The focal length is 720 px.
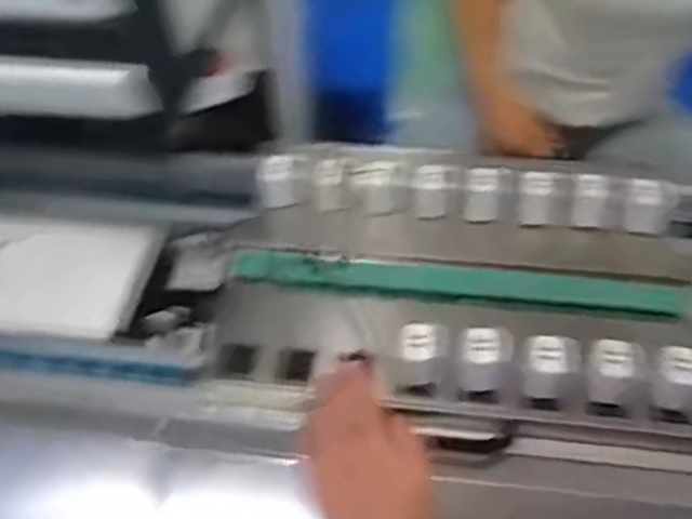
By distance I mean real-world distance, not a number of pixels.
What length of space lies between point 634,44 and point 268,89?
0.498m

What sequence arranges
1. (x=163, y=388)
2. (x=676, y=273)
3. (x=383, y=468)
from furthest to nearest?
(x=676, y=273)
(x=163, y=388)
(x=383, y=468)

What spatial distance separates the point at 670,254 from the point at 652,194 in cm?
7.8

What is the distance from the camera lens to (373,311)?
0.785 meters

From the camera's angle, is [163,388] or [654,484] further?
[163,388]

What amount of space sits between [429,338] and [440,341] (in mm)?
11

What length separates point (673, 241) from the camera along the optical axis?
0.846 meters

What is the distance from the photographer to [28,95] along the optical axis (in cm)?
68.5

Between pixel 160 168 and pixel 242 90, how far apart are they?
0.158 m

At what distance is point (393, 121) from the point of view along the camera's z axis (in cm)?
159.8

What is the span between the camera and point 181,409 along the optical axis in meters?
0.722

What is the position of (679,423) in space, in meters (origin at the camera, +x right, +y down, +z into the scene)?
(0.309, 0.152, 0.670)

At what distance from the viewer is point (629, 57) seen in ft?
3.186

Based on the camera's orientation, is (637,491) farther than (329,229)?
No

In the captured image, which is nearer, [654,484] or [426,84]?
[654,484]

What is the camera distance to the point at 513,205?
2.703ft

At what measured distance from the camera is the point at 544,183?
0.817m

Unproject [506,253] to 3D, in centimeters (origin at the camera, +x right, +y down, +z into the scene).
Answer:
(18.8, -0.7, 84.8)

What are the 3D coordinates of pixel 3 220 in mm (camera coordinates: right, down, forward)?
(-454, -52, 959)

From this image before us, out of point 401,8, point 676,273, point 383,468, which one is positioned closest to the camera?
point 383,468

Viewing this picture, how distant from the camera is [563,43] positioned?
97.8cm

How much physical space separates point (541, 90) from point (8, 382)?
789 mm

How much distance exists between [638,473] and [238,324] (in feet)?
1.631
